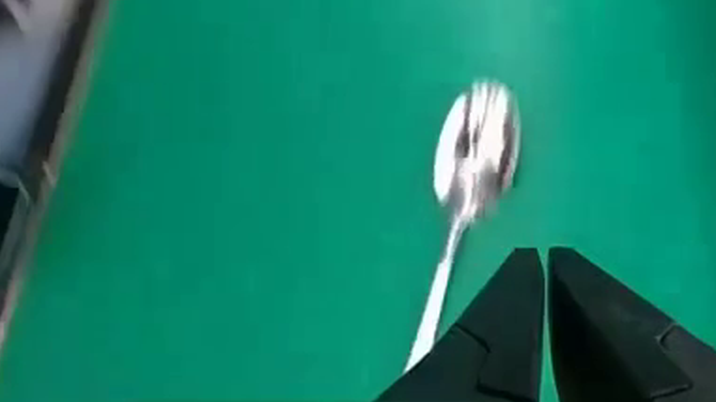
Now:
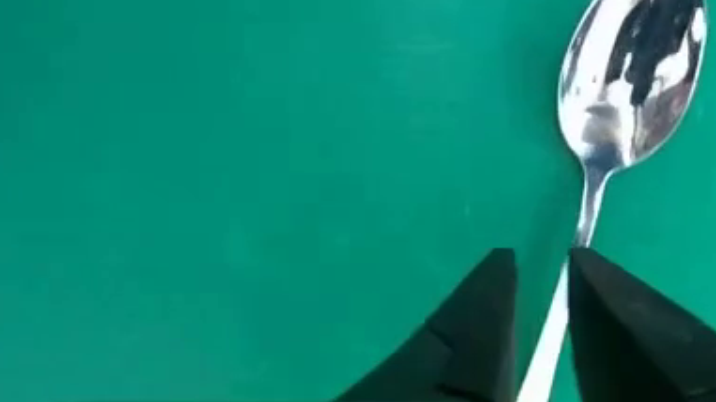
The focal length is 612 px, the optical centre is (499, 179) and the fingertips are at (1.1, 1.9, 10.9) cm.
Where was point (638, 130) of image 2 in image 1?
[480, 186]
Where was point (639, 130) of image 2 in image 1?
[481, 186]
